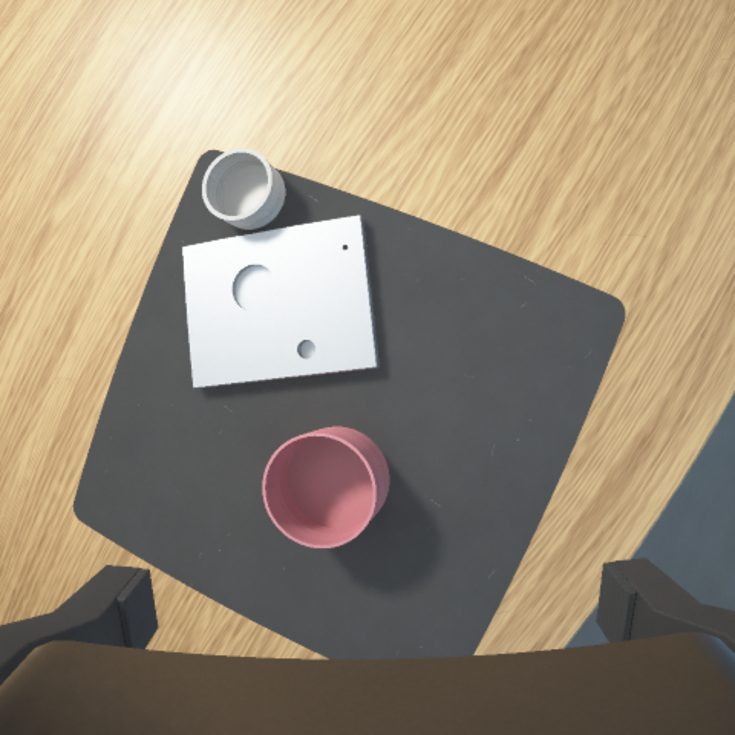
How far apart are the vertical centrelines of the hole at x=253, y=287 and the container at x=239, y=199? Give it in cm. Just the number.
6.7
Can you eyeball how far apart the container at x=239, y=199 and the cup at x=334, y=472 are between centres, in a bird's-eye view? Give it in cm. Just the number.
20.1
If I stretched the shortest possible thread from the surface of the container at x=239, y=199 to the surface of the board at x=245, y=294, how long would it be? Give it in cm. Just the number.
0.5
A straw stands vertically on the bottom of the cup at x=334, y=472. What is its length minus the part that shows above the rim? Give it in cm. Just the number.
4.3
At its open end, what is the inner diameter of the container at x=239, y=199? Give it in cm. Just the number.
4.4
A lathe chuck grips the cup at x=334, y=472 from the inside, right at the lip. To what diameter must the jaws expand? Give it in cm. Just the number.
6.4
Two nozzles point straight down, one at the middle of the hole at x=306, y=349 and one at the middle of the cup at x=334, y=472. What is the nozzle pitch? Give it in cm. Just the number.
8.5
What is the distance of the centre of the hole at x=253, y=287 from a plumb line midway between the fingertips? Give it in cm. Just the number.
16.8
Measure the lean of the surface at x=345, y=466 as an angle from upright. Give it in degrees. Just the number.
90
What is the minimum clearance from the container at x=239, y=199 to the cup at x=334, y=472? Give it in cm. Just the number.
14.2
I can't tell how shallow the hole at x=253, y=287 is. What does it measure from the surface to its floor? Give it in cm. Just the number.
0.6
